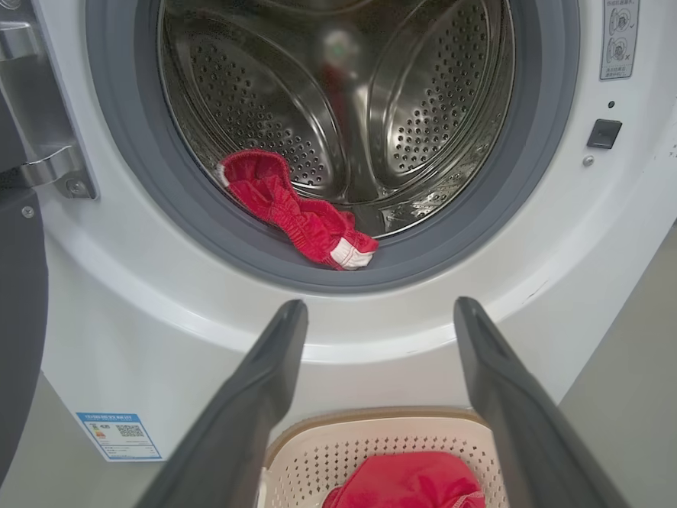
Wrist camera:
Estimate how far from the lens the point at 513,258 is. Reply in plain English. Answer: The distance between the camera and the point at 513,258 comes out to 32.8 centimetres.
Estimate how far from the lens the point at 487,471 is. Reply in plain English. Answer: The distance between the camera and the point at 487,471 comes out to 42.6 centimetres.
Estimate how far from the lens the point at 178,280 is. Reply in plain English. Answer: The distance between the camera and the point at 178,280 comes out to 34.3 centimetres.
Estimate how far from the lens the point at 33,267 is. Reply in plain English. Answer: The distance between the camera and the point at 33,267 comes out to 23.8 centimetres.
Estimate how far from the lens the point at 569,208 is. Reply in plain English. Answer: The distance between the camera and the point at 569,208 comes out to 29.6 centimetres.
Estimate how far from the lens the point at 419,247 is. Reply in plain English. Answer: The distance between the camera and the point at 419,247 comes out to 34.8 centimetres.
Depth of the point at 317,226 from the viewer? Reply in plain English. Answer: Seen from the camera, the point at 317,226 lies at a depth of 35.9 centimetres.
